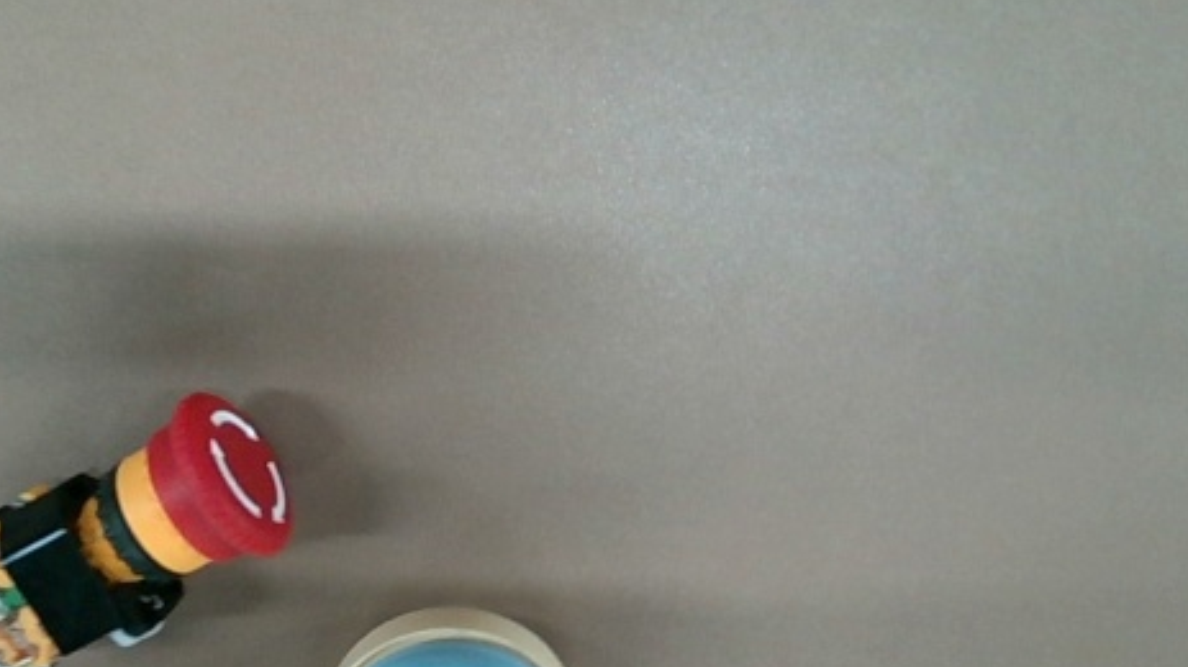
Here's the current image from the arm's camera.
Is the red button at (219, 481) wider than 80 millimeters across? No
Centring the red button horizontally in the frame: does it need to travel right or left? Right
